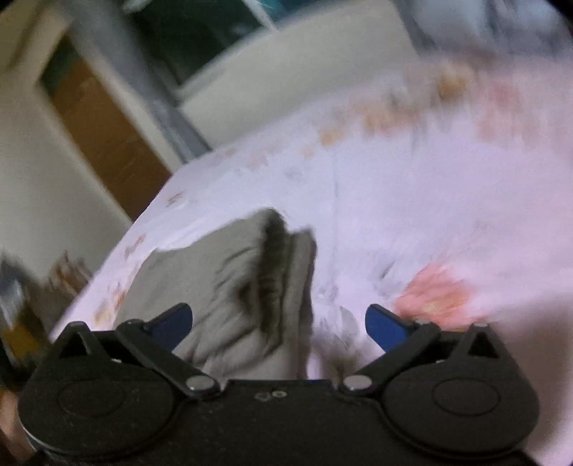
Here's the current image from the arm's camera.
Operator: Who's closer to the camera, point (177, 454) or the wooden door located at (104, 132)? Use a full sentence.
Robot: In this photo, of point (177, 454) and the wooden door located at (104, 132), the one closer to the camera is point (177, 454).
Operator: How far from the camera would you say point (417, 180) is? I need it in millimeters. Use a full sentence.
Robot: Point (417, 180) lies at roughly 263 mm from the camera.
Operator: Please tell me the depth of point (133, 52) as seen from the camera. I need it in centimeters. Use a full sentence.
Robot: Seen from the camera, point (133, 52) lies at a depth of 119.4 cm.
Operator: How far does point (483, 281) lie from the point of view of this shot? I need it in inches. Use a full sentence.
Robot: Point (483, 281) appears at a camera distance of 5.6 in.
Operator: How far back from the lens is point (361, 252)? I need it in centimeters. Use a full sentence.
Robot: Measured from the camera, point (361, 252) is 23.5 cm away.
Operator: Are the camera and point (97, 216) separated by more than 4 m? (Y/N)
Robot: N.
